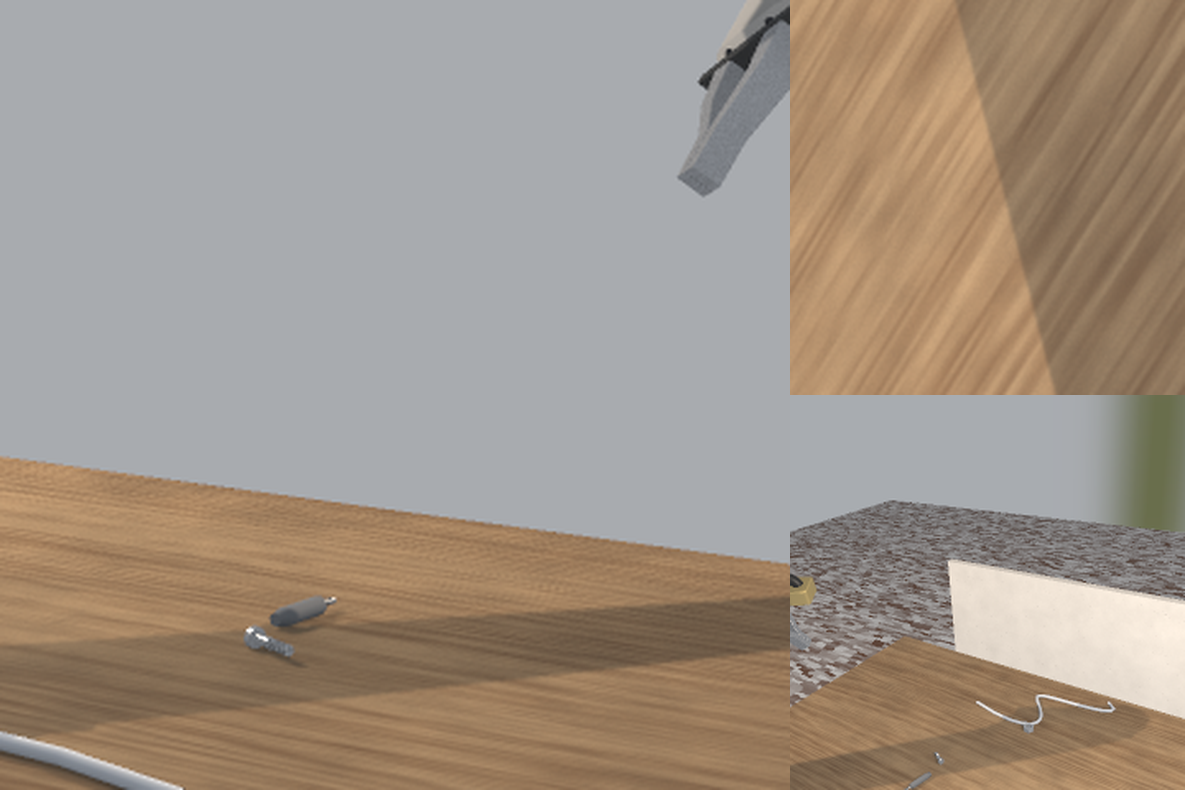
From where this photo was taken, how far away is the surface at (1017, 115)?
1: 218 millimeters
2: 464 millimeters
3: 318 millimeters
3

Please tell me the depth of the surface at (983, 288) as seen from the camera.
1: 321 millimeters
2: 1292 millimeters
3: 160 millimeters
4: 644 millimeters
1

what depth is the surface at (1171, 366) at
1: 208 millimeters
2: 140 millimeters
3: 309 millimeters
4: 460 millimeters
3

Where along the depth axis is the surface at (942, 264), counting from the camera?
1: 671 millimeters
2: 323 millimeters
2

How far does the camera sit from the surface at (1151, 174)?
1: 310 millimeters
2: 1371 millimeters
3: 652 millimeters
1

